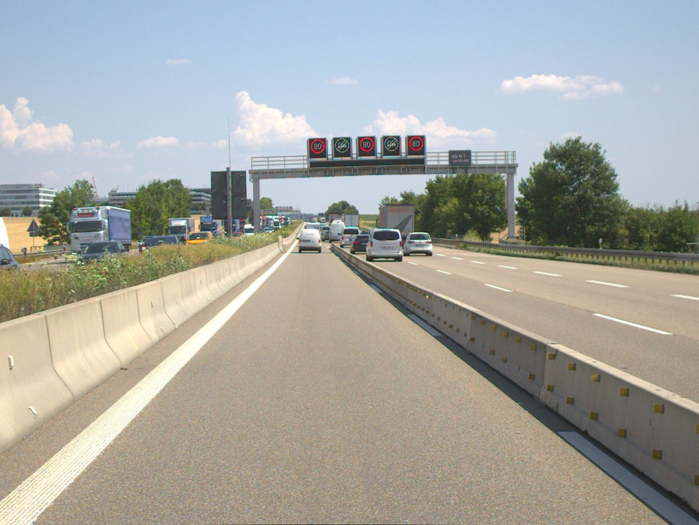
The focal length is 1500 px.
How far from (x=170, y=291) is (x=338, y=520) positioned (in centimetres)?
1522

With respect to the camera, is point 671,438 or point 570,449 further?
point 570,449

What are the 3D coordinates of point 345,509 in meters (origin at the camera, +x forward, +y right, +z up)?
(8.48, -0.02, -1.39)

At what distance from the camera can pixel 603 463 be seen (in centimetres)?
1025

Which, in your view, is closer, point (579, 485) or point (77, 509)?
point (77, 509)

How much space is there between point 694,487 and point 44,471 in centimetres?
410

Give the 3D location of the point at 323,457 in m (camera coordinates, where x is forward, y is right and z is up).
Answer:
(10.41, -0.18, -1.35)

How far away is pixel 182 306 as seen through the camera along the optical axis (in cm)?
2488

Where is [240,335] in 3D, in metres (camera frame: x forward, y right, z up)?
(22.85, -1.67, -1.10)

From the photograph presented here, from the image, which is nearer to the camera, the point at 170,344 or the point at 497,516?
the point at 497,516

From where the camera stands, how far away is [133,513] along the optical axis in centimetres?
828

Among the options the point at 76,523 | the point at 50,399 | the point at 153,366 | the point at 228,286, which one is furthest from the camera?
the point at 228,286

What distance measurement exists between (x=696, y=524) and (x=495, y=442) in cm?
327

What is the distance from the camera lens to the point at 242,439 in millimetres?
11276

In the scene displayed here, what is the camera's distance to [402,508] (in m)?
8.59

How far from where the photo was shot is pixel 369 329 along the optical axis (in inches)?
953

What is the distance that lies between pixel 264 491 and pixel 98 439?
260 centimetres

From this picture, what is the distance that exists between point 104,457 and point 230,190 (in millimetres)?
66839

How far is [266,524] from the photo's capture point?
26.3 feet

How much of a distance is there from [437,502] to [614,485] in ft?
4.02

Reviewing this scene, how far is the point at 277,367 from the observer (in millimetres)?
17383

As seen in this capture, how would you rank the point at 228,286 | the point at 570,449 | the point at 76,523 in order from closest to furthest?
the point at 76,523
the point at 570,449
the point at 228,286

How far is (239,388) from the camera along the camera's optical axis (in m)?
15.0
